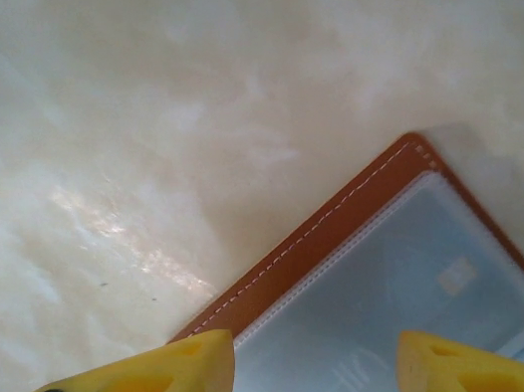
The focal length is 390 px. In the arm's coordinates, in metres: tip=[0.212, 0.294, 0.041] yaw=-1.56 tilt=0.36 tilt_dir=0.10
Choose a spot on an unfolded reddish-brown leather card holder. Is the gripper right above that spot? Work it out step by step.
Unfolded reddish-brown leather card holder: pixel (314, 226)
Where the gripper would land: (318, 312)
Offset right in the image ≈ -0.001 m
Offset up in the image ≈ 0.025 m
Image right, in the arm's axes = (cos(yaw), sin(yaw)) = (cos(-1.56), sin(-1.56)) = (0.011, -1.000)
Image up, in the arm's axes = (-sin(yaw), cos(yaw)) = (1.000, 0.011)
Move = offset right × image right + offset up × image up = -0.001 × (0.011, -1.000) + 0.025 × (1.000, 0.011) = (0.025, 0.001) m
Goal = tip + move = (0.212, 0.294) + (0.025, 0.001) = (0.237, 0.295) m
Distance to move = √(0.025² + 0.001²) = 0.025 m
Lined up (within 0.02 m)? 0.025 ≥ 0.02, so no
